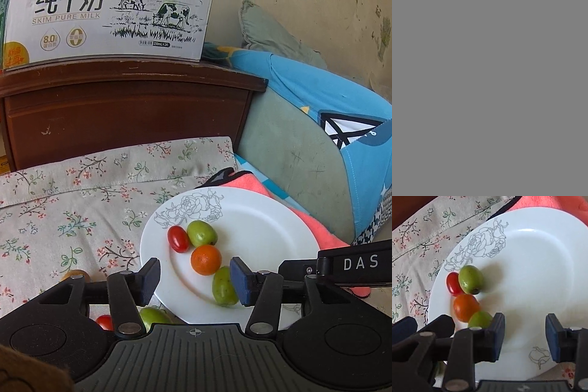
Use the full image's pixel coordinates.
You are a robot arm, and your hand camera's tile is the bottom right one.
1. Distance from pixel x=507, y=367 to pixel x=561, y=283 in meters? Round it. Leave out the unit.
0.09
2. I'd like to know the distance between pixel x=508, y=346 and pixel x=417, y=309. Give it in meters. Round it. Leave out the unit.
0.15
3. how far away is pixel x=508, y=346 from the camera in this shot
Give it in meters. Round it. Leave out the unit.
0.21
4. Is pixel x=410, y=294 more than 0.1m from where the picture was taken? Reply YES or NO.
YES
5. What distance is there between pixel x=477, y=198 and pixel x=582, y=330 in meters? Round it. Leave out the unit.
0.31
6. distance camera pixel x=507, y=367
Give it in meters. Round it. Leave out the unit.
0.19
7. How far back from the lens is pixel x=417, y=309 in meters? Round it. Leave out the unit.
0.30
